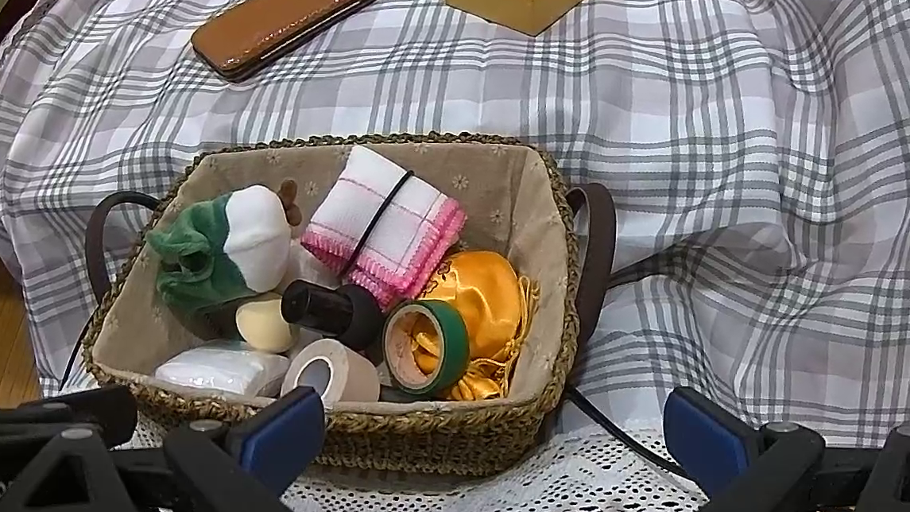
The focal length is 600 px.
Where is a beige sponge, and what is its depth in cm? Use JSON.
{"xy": [266, 327], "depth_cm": 30.4}
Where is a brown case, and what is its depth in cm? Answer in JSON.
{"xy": [286, 17], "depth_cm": 40.8}
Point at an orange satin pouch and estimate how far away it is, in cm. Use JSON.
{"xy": [485, 283], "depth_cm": 30.9}
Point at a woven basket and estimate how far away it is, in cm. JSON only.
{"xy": [437, 438], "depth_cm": 23.7}
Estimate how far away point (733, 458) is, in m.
0.10
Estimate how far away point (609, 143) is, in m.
0.34
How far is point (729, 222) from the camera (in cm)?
32.5
